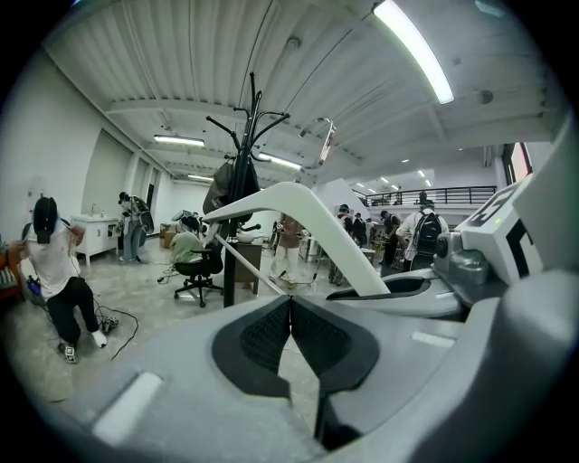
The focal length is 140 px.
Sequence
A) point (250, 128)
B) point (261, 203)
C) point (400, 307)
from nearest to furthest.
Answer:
point (400, 307), point (261, 203), point (250, 128)

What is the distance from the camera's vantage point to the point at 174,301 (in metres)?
1.292

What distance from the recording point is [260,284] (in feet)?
7.565

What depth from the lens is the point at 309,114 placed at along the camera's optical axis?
1872 mm

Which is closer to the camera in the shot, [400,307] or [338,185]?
[400,307]

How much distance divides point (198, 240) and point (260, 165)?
10.010ft

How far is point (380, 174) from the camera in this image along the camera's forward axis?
126.95 inches

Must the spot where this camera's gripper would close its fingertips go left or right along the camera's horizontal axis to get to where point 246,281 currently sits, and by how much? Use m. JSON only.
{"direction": "left", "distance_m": 0.626}

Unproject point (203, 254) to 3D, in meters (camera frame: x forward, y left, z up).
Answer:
(1.421, 0.997, -0.283)

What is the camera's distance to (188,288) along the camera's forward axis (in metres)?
1.508

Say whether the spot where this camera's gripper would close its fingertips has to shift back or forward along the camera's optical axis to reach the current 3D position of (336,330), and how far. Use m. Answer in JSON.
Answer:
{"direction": "back", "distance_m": 0.052}

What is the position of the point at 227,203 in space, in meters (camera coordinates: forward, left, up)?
(0.574, 0.275, 0.121)

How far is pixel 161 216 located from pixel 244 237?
182.08 inches

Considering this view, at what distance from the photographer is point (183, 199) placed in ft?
14.523

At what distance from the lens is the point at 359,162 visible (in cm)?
303.4

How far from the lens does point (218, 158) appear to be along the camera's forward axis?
138.05 inches

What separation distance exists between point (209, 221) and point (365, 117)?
8.654 feet

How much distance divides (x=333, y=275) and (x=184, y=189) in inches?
231.13

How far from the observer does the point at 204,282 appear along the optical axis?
1.699 meters

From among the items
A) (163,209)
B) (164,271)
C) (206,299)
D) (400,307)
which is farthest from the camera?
(163,209)

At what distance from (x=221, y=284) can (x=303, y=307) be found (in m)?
2.331

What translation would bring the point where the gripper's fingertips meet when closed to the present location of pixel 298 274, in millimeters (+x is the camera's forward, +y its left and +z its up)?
(2991, -220, -984)

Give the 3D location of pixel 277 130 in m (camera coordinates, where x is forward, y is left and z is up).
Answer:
(2.146, 0.215, 1.799)

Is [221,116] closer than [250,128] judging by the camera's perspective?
No

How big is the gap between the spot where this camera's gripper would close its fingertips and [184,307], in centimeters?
191.5

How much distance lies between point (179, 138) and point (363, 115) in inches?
136.10

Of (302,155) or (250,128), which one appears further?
(302,155)
